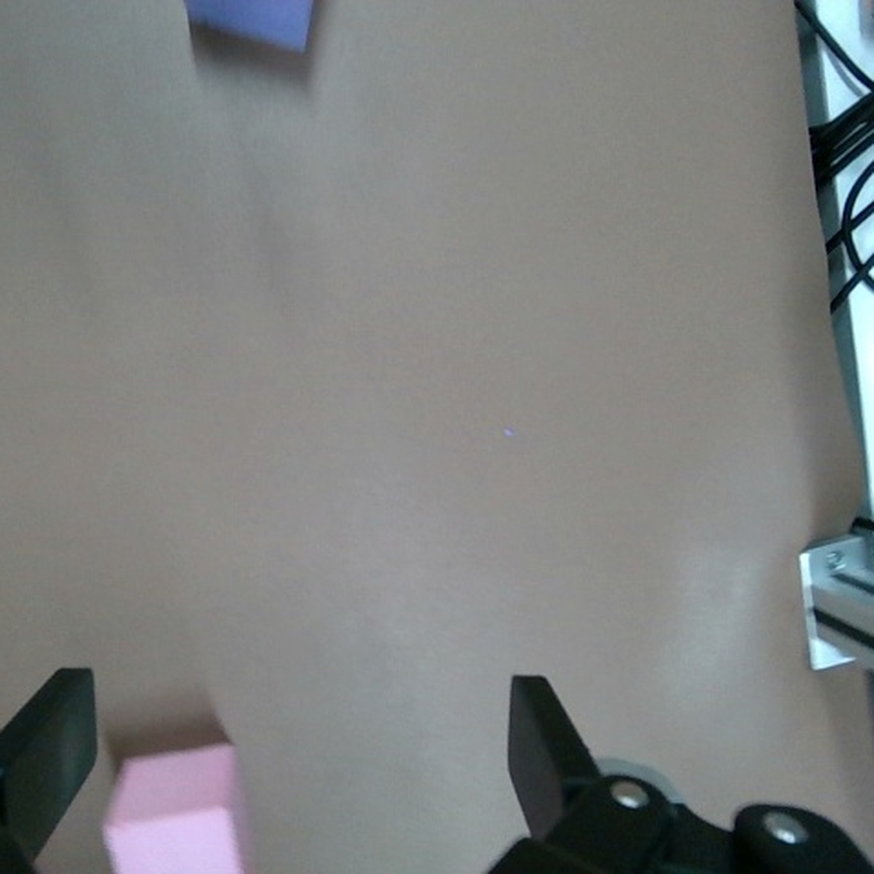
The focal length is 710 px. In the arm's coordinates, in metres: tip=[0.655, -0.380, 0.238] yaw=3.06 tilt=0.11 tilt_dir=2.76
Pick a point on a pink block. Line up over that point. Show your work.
Pink block: pixel (173, 820)
Going straight down, the gripper lands at: (286, 503)
Error right in the image: about -0.062 m
Error up in the image: about -0.149 m
Image right, in the arm's axes = (cos(yaw), sin(yaw)) = (cos(3.06), sin(3.06)) = (-0.997, 0.082)
Image up, in the arm's axes = (-sin(yaw), cos(yaw)) = (-0.082, -0.997)
Move = error right * image right + error up * image up = -0.062 * (-0.997, 0.082) + (-0.149) * (-0.082, -0.997) = (0.074, 0.143) m
Goal = tip + move = (0.655, -0.380) + (0.074, 0.143) = (0.729, -0.237) m
Distance to move = sqrt(0.074^2 + 0.143^2) = 0.161 m
Lined up to begin with (within 0.02 m)? 0.161 >= 0.02, so no
